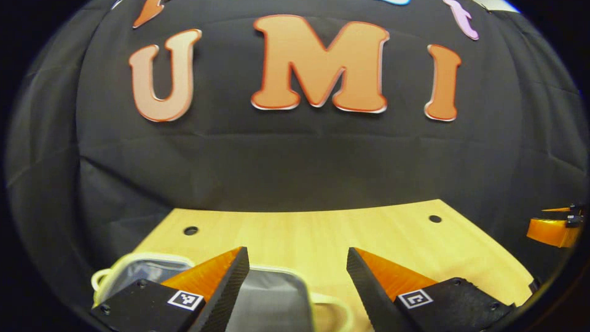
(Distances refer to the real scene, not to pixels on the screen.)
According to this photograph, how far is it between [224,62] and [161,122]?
11.29 inches

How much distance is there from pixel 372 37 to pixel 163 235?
3.010 ft

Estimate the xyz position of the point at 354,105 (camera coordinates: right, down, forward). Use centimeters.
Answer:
(16.3, -18.9, 49.6)

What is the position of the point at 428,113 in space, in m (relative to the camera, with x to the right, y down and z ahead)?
(0.443, -0.198, 0.515)

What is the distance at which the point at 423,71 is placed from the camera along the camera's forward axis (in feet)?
1.458

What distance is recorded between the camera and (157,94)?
0.444 meters

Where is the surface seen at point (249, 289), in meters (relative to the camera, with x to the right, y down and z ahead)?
(-0.102, 0.311, 0.341)

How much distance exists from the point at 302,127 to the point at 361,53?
0.961 ft

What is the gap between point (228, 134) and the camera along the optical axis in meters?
0.525

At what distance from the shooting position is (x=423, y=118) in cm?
52.5

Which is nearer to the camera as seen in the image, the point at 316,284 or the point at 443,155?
the point at 316,284

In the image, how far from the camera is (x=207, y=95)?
1.524ft

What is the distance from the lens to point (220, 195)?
2.037ft

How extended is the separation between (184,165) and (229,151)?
17.9cm

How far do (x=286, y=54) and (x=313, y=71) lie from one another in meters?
0.086

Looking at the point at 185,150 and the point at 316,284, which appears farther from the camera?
the point at 185,150

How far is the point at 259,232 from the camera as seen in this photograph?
0.559 m

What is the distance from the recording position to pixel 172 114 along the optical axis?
47.8cm

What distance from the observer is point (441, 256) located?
38.7 centimetres

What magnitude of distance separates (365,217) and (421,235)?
0.214m
